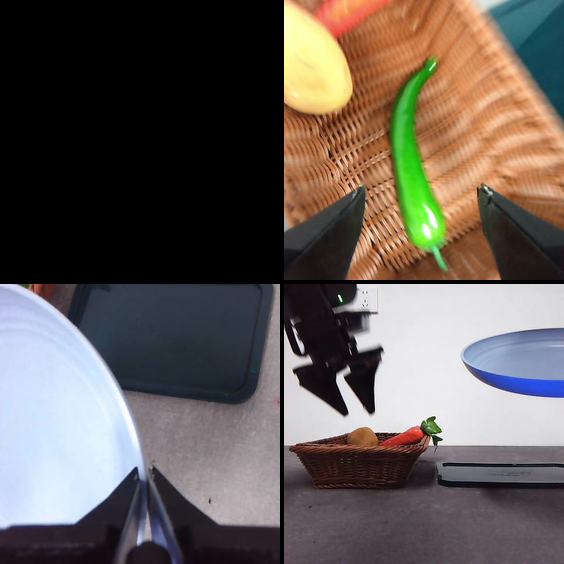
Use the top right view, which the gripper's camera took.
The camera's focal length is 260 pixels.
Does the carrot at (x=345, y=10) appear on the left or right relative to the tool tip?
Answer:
left
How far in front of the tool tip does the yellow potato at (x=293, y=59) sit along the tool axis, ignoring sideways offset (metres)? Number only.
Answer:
0.081
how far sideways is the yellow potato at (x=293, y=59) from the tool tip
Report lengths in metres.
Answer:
left 0.091
